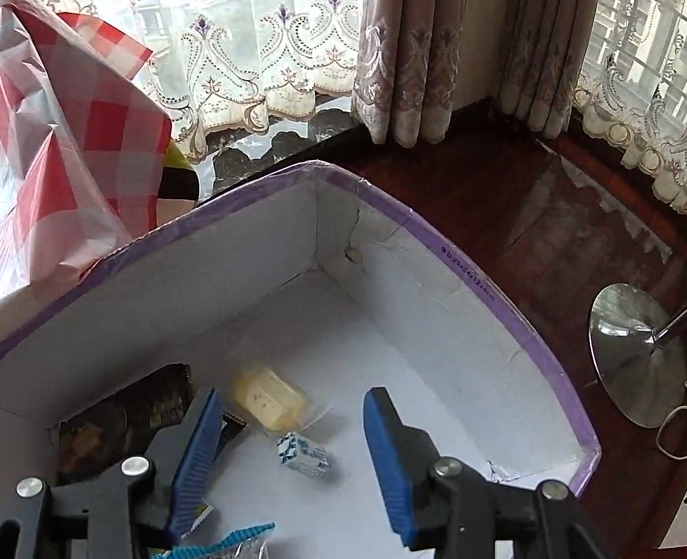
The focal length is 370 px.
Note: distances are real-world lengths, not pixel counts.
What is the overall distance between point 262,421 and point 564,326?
97.4 centimetres

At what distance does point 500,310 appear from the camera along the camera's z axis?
18.3 cm

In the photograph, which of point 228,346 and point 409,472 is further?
point 228,346

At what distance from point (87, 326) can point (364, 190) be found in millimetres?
198

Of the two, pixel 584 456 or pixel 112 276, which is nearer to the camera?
pixel 584 456

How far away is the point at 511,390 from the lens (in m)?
0.193

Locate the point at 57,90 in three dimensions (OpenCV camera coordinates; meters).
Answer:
(-0.264, -0.190, 0.245)

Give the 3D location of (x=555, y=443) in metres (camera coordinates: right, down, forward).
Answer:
(0.117, 0.084, 0.164)

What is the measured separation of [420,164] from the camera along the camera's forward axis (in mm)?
1190

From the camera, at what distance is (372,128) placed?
3.347 feet

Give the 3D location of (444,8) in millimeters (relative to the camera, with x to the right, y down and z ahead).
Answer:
(272, -659, 714)

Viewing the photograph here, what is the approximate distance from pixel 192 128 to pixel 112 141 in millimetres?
549

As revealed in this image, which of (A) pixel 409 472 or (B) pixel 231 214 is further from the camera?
(B) pixel 231 214

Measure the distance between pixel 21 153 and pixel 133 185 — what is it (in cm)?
22.1

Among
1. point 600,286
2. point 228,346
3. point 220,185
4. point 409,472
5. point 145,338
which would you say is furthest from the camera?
point 600,286

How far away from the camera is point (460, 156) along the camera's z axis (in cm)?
124.2

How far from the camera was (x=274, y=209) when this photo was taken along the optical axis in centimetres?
23.8

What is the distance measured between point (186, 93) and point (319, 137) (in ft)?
1.361

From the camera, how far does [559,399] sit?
0.160 m

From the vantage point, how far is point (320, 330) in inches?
11.36

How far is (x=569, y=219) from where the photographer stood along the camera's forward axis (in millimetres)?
1184

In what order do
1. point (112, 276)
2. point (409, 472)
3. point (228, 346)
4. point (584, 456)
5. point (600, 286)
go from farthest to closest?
point (600, 286) → point (228, 346) → point (112, 276) → point (584, 456) → point (409, 472)

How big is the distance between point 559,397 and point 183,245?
0.227 metres
